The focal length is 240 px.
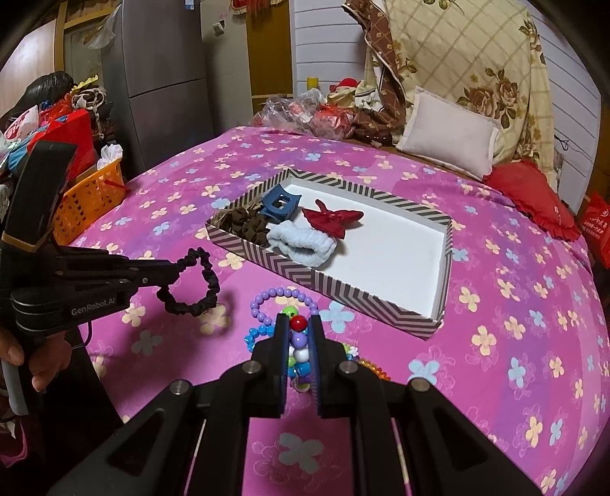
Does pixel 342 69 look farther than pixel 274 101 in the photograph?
Yes

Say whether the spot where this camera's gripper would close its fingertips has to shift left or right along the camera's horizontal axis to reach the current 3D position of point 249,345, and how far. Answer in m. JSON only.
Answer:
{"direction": "left", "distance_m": 0.045}

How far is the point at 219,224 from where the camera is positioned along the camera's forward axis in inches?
12.62

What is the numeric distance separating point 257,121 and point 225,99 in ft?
2.599

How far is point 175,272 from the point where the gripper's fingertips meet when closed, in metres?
0.120

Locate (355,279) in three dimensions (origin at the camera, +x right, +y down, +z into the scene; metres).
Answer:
(0.076, 0.022, 0.284)

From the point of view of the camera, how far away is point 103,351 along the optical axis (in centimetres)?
20.7

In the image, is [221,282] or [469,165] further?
[469,165]

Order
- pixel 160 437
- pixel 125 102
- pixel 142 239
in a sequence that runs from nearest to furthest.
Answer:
pixel 160 437
pixel 142 239
pixel 125 102

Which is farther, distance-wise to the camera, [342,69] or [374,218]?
[342,69]

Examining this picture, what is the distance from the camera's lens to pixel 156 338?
0.749 feet

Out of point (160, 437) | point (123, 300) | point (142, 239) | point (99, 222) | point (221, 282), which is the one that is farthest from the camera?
point (99, 222)

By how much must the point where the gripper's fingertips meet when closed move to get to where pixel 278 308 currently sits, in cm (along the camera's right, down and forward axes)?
(-1.8, 1.7, 13.1)

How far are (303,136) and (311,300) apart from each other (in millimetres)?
745

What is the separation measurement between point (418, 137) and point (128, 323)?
40.83 inches

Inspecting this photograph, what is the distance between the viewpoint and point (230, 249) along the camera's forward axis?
32.5cm

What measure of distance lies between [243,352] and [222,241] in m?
0.168

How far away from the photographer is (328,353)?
3.52 inches

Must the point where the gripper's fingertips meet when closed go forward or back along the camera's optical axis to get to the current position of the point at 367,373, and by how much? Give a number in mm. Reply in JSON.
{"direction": "back", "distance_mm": 56}

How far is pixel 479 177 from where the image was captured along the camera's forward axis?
627 millimetres

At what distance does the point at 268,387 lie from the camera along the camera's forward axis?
0.236 feet

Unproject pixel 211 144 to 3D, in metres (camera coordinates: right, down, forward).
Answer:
(-0.302, -0.427, 0.737)

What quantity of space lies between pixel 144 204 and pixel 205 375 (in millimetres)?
463

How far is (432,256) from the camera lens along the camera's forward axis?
0.307 metres

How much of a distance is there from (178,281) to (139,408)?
7.07 inches

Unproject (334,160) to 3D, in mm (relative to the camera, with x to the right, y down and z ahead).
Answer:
(111, -274, 590)

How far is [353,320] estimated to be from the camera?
9.59 inches
